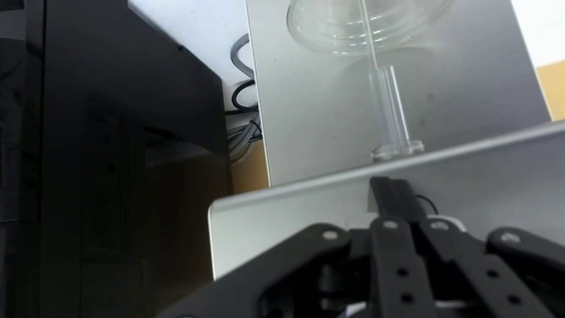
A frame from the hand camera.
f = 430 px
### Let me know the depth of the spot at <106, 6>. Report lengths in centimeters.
Its depth is about 40.3 cm.

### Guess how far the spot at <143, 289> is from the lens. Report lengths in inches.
It's 14.3 in away.

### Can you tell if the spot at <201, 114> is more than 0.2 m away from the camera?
yes

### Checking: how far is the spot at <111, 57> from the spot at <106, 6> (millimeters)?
My estimate is 50 mm.

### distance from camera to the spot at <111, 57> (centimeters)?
Approximately 39.3 cm.

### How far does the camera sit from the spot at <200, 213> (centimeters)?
I'd estimate 48.6 cm.

